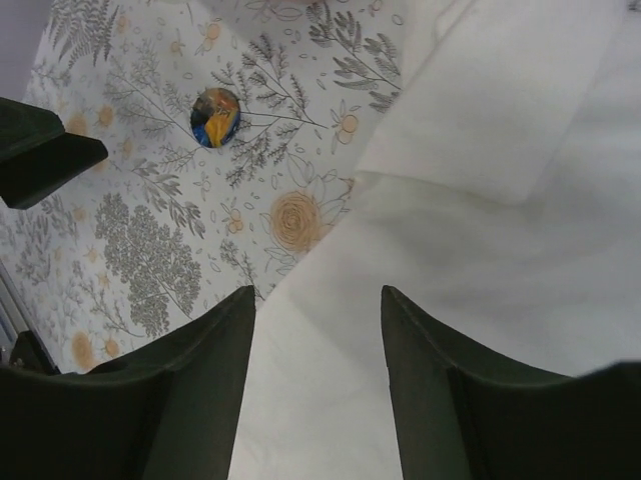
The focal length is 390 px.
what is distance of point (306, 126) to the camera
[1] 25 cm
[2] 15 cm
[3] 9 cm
1
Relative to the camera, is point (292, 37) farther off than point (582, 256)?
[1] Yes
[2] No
1
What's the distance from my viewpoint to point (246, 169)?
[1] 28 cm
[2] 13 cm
1
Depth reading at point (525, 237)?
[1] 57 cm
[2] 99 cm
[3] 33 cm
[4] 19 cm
4
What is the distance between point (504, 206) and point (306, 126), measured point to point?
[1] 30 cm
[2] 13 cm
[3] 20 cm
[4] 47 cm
2
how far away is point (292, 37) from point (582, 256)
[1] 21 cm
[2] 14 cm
1
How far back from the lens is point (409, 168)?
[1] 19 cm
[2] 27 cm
1
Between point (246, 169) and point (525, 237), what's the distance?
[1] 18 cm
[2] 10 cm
1
